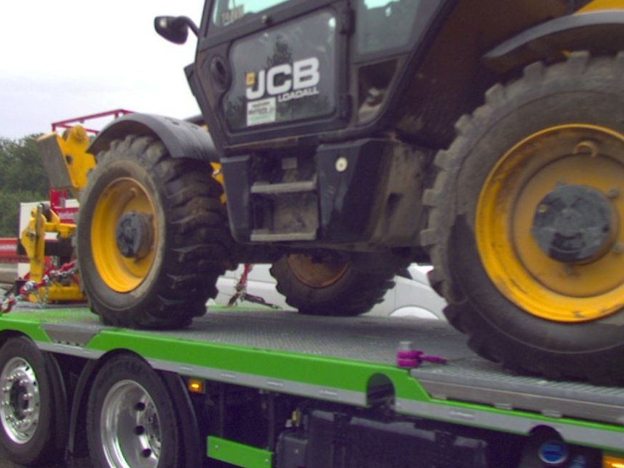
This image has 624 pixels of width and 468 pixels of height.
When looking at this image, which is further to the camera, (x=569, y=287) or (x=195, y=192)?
(x=195, y=192)

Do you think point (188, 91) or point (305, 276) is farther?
point (305, 276)

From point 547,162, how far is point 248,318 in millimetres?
2681

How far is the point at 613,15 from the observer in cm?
273

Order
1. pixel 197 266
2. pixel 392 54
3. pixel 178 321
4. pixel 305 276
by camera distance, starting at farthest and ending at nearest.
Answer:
pixel 305 276 > pixel 178 321 > pixel 197 266 > pixel 392 54

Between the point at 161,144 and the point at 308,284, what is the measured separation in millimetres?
2054

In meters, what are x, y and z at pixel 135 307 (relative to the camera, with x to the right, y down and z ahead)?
(-1.08, 0.44, 4.35)

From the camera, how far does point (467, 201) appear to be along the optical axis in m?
3.00

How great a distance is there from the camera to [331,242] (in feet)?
12.0

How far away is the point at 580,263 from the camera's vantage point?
8.97 feet

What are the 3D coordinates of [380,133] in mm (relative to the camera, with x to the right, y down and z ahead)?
(334, -479, 3557)

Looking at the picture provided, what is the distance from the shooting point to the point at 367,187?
3502 mm

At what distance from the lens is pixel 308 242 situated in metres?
3.87

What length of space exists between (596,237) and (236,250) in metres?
2.87

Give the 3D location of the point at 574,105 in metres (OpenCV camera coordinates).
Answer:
(0.92, -0.44, 2.60)

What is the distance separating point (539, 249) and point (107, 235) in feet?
9.28

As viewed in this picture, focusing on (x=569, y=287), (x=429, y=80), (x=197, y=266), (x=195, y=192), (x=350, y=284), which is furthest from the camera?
(x=350, y=284)

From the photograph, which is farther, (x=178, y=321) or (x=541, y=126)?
(x=178, y=321)

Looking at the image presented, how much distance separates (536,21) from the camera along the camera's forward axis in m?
2.85

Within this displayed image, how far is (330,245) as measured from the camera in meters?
3.75

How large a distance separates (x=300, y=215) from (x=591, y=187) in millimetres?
1285

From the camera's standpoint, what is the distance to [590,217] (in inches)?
108

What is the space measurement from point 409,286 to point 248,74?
145cm
